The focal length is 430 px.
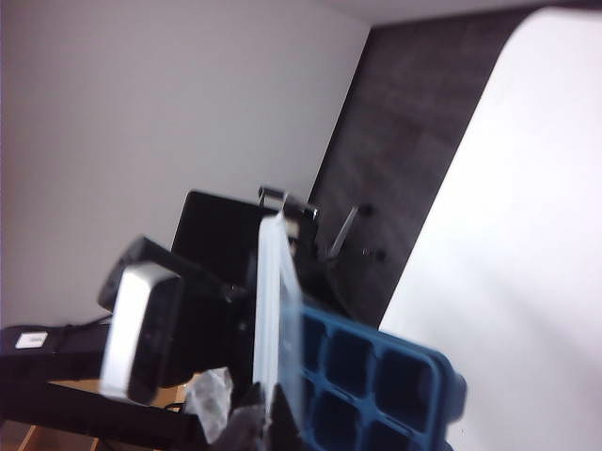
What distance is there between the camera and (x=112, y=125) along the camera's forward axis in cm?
234.4

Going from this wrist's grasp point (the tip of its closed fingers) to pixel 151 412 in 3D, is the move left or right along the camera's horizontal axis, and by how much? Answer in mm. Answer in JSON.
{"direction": "left", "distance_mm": 185}

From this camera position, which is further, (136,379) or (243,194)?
(243,194)

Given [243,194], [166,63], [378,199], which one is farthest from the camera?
[243,194]

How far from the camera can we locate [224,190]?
8.693ft

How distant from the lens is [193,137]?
2.475 metres

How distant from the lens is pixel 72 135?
7.624ft

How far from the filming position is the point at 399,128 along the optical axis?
2005 mm

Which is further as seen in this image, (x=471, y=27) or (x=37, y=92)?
(x=37, y=92)

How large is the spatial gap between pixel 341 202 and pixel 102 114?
1.392 m

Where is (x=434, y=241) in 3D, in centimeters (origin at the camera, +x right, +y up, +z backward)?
(15.1, -2.0, -50.5)

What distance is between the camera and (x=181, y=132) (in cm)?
244.6

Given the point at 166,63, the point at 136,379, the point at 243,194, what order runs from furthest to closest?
the point at 243,194 > the point at 166,63 > the point at 136,379

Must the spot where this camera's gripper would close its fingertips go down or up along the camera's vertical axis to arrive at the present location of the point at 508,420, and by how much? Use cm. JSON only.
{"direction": "down", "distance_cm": 11.8}

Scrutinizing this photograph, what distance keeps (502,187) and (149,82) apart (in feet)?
7.456

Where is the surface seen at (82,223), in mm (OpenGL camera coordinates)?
(-1299, 6, -2492)

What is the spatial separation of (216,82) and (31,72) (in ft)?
3.024

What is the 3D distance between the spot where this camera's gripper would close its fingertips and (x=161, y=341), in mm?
166

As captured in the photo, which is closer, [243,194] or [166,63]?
[166,63]

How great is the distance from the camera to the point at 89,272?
102.61 inches

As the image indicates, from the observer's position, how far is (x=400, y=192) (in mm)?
1823

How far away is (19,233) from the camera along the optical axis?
7.989 feet

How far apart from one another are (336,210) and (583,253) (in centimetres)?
218.9

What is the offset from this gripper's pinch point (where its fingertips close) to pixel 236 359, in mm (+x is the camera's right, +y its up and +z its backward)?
(-38, -54, -193)

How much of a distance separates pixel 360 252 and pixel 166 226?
1.276m

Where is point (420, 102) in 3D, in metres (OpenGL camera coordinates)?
(0.501, 0.531, -1.876)

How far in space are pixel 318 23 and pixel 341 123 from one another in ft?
2.152
